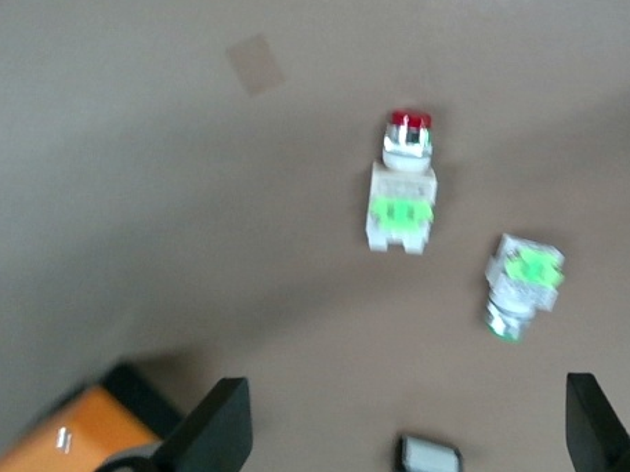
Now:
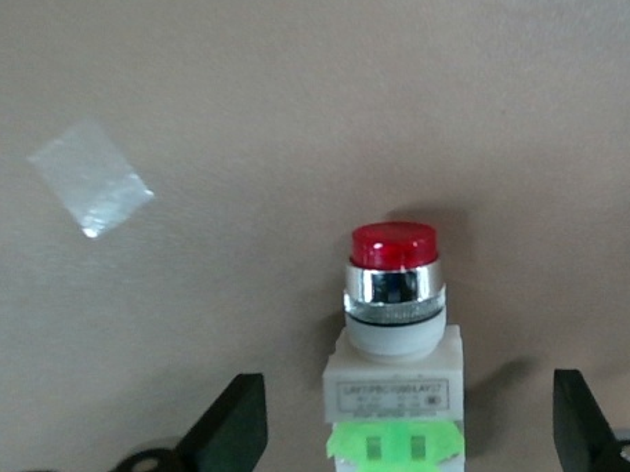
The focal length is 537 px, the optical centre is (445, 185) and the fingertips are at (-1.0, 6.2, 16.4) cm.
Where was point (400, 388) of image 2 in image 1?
[407, 185]
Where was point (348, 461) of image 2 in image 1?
[377, 216]
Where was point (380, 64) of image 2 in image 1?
[415, 30]
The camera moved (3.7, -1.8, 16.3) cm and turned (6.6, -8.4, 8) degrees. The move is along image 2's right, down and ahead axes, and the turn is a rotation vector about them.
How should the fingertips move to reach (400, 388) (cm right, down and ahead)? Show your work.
In image 1: (407, 185)
Lens distortion: small
Without the rotation = (407, 185) rotated by (-6.6, 8.4, -8) degrees = (490, 247)
Shift in y = 247 - 388 = -141 px
Pixels from centre = 247 - 185 = 62 px
Depth = (focal length * move down - pixels from centre * move ahead) / shift = (537 * (-1.8) - 62 * 16.3) / (-141) = (-966.6 - 1010.6) / (-141) = -1977.2 / (-141) = 14.0 cm
Right of the camera = (x - centre x) * depth / focal length = (400 - 445) * 14.0 / 537 = -1.2 cm
Down from the camera = (y - centre y) * depth / focal length = (388 - 185) * 14.0 / 537 = 5.3 cm
From the fingertips = (right, down, depth) - fingertips = (-1.2, 5.3, 14.0) - (-1.0, 6.2, 16.4) = (-0.2, -0.9, -2.4) cm
Between the fingers? maybe
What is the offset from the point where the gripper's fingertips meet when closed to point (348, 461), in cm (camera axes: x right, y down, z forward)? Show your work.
In image 1: (377, 216)
Lens distortion: small
Without the rotation = (377, 216) rotated by (-6.6, 8.4, -8) degrees = (465, 282)
Shift in y = 282 - 461 = -179 px
Pixels from centre = 282 - 185 = 97 px
Depth = (focal length * move down - pixels from centre * move ahead) / shift = (537 * (-1.8) - 97 * 16.3) / (-179) = (-966.6 - 1581.1) / (-179) = -2547.7 / (-179) = 14.2 cm
Right of the camera = (x - centre x) * depth / focal length = (348 - 445) * 14.2 / 537 = -2.6 cm
Down from the camera = (y - centre y) * depth / focal length = (461 - 185) * 14.2 / 537 = 7.3 cm
From the fingertips = (right, down, depth) - fingertips = (-2.6, 7.3, 14.2) - (-1.0, 6.2, 16.4) = (-1.6, 1.1, -2.2) cm
Between the fingers? yes
